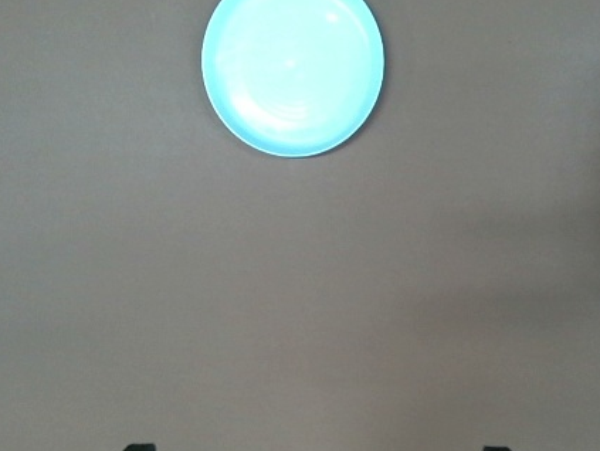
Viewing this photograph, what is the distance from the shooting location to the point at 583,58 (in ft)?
1.790

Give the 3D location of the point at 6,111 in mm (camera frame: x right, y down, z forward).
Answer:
(-315, -122, 636)

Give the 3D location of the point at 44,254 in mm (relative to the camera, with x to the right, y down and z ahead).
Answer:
(-288, 35, 652)

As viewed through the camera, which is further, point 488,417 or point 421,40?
point 488,417

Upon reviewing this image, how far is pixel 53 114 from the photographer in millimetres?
630

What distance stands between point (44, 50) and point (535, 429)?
0.685 meters

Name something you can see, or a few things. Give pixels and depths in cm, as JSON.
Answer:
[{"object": "light blue plate", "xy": [292, 60], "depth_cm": 57.9}]

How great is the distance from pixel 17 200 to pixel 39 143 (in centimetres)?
7.0

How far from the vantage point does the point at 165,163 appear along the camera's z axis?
2.033ft

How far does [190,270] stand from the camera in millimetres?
631

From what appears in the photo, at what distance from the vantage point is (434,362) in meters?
0.606

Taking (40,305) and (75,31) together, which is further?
(40,305)

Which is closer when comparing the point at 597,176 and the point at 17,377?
the point at 597,176

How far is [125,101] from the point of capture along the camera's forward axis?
0.617 metres

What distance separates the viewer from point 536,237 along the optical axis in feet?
1.881

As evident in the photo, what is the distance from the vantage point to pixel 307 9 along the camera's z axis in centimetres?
56.9

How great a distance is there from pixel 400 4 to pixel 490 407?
1.476ft

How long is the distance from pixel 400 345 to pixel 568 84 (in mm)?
329
